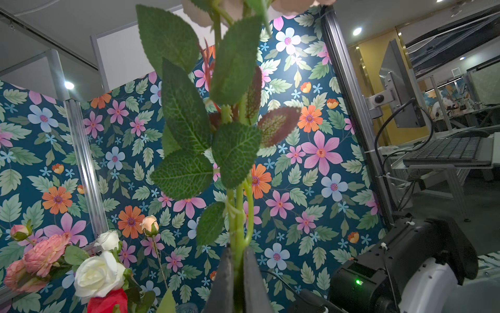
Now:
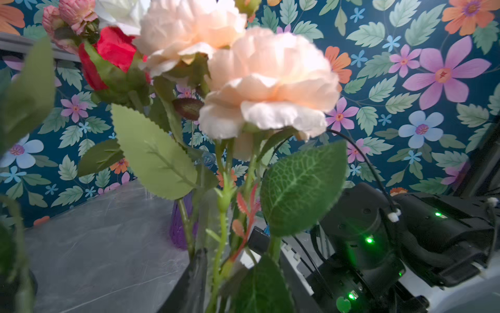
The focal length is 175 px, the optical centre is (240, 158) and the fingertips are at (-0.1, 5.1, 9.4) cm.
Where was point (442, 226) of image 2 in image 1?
[362, 291]
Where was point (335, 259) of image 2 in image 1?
out of view
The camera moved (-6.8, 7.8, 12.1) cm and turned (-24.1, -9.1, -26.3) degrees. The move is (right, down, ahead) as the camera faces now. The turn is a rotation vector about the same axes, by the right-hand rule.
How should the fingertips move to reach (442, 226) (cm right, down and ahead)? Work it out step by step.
Same point in image 1: (362, 291)
Lens distortion: small
Corrected for the turn = (362, 291) rotated by (24.1, 9.1, 26.3) degrees = (322, 244)
Shift in x = 322 - 442 = -120 px
Pixels from centre = 322 - 240 = 82 px
Depth = (focal length * move right - pixels from centre * move ahead) / shift = (175 * (-6.8) - 82 * 12.1) / (-120) = (-1190 - 992.2) / (-120) = -2182.2 / (-120) = 18.2 cm
Right of the camera ≈ 21.2 cm
Down from the camera ≈ 6.5 cm
From the fingertips = (right, down, depth) - fingertips = (21.2, 6.5, 18.2) - (-0.1, 5.1, 9.4) = (21.3, 1.4, 8.8) cm
Between the fingers? no
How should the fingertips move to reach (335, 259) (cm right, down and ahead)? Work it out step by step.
Same point in image 1: out of view, so can't triangulate
Estimated depth ≈ 21.9 cm
Right of the camera ≈ 12.0 cm
Down from the camera ≈ 11.9 cm
From the fingertips = (right, down, depth) - fingertips = (12.0, 11.9, 21.9) - (-0.1, 5.1, 9.4) = (12.1, 6.8, 12.5) cm
Between the fingers? no
